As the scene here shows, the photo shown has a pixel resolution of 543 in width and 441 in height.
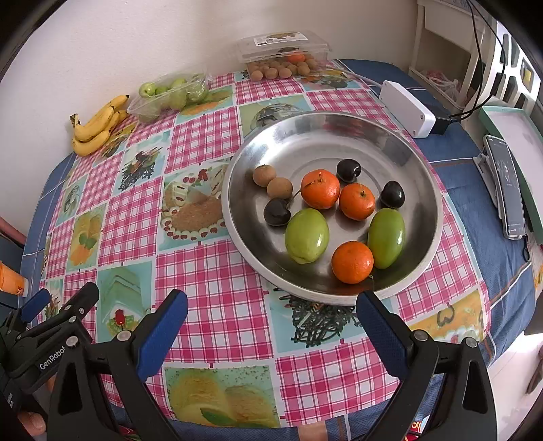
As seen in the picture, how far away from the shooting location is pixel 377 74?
1.120 ft

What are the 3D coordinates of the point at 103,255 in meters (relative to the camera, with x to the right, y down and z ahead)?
(-0.252, 0.034, 0.238)

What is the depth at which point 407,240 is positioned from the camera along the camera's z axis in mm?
184

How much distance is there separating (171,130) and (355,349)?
1.417ft

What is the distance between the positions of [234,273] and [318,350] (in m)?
0.11

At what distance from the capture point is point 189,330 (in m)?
0.18

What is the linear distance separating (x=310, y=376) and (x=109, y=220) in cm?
35.0

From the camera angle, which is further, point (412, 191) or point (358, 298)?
point (412, 191)

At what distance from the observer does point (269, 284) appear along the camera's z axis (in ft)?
0.64

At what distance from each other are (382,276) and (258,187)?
163 mm

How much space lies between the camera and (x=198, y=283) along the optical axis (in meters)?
0.20

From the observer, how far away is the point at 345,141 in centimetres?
24.7

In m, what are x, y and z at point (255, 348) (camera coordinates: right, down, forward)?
(-0.014, 0.106, 0.170)

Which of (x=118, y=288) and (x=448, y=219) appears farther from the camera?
(x=118, y=288)

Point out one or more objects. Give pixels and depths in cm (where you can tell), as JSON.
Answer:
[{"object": "white box", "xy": [407, 108], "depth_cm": 23.1}, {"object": "steel tray", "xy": [339, 135], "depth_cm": 24.8}, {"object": "phone", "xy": [507, 190]}]

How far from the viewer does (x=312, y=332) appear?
17.0cm

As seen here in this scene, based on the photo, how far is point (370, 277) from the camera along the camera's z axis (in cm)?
17.4

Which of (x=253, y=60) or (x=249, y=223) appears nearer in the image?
(x=249, y=223)
